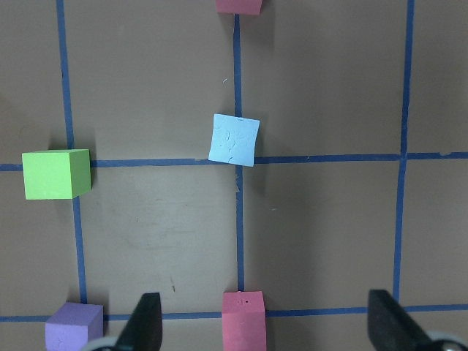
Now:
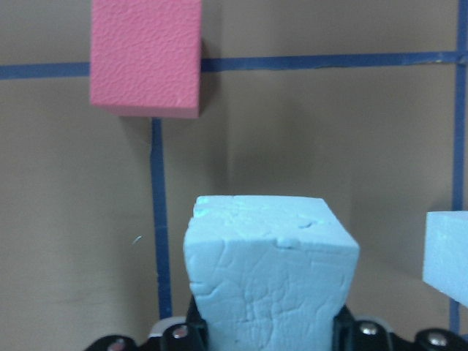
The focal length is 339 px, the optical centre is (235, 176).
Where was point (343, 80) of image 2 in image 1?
out of view
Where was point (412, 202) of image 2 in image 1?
[380, 71]
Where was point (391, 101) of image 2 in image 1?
[371, 10]
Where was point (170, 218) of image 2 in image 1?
[241, 71]
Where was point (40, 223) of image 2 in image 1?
[175, 69]
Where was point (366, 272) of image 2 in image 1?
[350, 111]
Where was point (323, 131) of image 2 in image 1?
[330, 26]
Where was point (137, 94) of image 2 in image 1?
out of view
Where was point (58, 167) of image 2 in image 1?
[185, 39]
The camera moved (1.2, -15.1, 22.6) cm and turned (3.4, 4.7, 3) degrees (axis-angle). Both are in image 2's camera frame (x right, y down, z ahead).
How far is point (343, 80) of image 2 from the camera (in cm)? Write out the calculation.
Same point in image 1: out of view, so can't triangulate
Depth ≈ 26.5 cm
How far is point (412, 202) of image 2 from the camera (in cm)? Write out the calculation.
Same point in image 1: (380, 71)
Lens distortion: small
With the camera's turn undone = (380, 71) rotated by (-3.4, -4.7, -3) degrees = (341, 89)
Parallax in y = 89 - 202 = -113 px
Pixels from centre = 89 - 176 = -87 px
Depth = (focal length · move down - pixels from centre · move ahead) / parallax = (339 · (-15.1) - (-87) · 22.6) / (-113) = (-5118.9 - (-1966.2)) / (-113) = -3152.7 / (-113) = 27.9 cm
